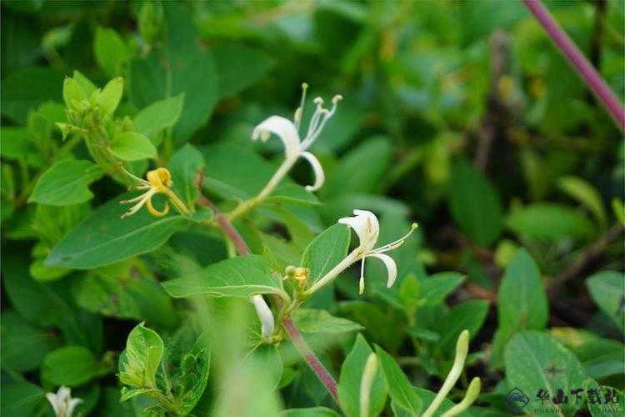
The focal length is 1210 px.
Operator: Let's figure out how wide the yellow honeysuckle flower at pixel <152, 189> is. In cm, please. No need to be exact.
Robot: 2 cm
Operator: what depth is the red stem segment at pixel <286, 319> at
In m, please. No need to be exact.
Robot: 0.41 m
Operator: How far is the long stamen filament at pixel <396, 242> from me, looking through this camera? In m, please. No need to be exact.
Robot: 0.42 m
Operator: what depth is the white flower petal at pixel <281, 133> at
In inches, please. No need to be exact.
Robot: 18 in
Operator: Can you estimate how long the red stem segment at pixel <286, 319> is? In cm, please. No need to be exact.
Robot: 8 cm
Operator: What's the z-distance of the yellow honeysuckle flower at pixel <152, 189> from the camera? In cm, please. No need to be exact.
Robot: 42 cm
